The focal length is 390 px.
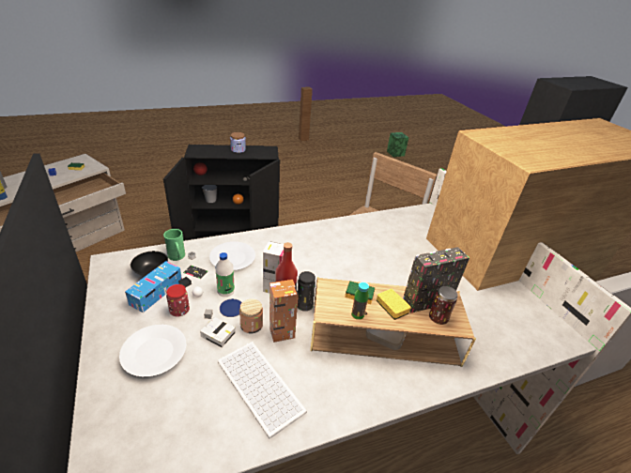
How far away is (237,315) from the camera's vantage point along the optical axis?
1412 millimetres

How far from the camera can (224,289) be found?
146.0 cm

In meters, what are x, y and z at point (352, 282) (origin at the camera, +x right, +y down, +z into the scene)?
(0.127, 0.161, 1.352)

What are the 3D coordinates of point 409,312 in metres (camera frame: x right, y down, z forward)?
(0.309, 0.253, 1.300)

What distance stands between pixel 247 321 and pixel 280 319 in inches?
4.79

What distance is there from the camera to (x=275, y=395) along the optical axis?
115.7 centimetres

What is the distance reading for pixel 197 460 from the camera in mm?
1011

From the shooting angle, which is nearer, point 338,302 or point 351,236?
point 338,302

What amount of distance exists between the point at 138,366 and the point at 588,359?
1568 mm

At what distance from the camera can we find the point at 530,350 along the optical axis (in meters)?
1.397

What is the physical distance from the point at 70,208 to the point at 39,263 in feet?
4.647

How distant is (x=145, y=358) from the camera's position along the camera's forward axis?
1.234 meters

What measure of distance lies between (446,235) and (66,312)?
5.000 feet

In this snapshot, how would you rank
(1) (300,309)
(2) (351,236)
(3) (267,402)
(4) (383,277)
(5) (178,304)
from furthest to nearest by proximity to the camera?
(2) (351,236), (4) (383,277), (1) (300,309), (5) (178,304), (3) (267,402)

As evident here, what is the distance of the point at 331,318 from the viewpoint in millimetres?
1252

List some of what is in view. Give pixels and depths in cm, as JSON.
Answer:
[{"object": "box", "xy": [153, 286], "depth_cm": 139.9}, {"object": "keyboard", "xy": [262, 389], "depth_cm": 116.8}, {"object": "plate", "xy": [152, 350], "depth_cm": 126.2}]

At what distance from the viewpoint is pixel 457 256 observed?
1.232m

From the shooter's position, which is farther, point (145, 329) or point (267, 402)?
point (145, 329)
